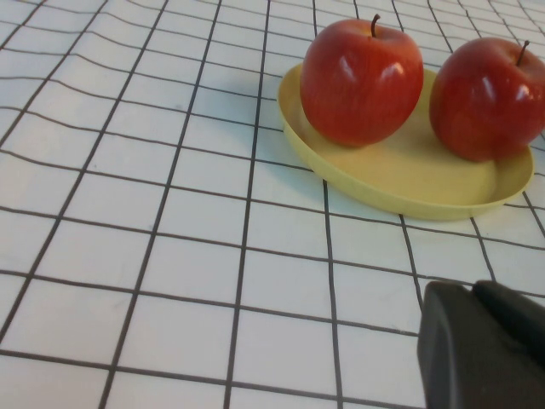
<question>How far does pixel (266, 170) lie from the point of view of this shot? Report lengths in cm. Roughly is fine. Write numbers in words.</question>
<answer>thirty-three centimetres</answer>
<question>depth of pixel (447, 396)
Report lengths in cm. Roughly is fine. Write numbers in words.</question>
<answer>seven centimetres</answer>
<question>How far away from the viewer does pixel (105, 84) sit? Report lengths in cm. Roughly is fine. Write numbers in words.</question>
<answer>thirty-seven centimetres</answer>
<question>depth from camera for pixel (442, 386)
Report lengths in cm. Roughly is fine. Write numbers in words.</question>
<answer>seven centimetres</answer>
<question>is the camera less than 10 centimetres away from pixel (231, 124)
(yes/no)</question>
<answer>no</answer>
